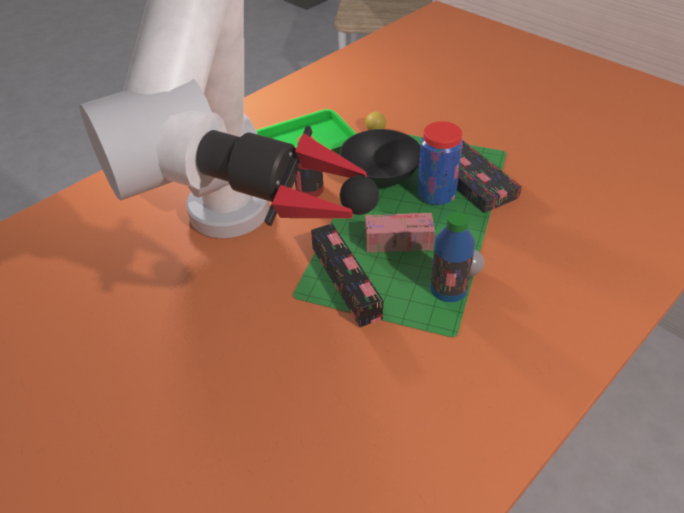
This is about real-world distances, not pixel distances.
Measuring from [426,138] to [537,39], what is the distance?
716 millimetres

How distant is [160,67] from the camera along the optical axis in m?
0.669

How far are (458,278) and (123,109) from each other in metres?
0.523

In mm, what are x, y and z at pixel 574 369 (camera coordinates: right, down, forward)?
(323, 157, 886)

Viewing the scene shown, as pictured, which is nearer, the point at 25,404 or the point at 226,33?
the point at 226,33

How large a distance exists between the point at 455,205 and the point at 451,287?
234mm

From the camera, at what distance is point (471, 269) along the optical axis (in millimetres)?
988

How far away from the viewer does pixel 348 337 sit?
3.072ft

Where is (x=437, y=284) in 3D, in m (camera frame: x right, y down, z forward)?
(0.144, 0.042, 0.964)

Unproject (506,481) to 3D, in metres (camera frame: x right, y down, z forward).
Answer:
(0.200, 0.273, 0.773)

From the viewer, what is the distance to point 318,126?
132.9cm

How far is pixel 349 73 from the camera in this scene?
4.878 ft

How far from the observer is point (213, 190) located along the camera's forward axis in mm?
1041

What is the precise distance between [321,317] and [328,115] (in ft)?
1.788

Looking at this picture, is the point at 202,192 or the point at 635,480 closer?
the point at 202,192

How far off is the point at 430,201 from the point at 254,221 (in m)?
0.312

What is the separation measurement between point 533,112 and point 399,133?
0.333m

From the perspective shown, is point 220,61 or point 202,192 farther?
point 202,192

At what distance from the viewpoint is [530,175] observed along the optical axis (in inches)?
47.15

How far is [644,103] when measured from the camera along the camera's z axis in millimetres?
1364

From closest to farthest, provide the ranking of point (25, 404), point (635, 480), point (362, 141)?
point (25, 404) < point (362, 141) < point (635, 480)

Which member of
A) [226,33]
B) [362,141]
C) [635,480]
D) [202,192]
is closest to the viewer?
[226,33]

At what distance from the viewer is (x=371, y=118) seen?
1.278 m
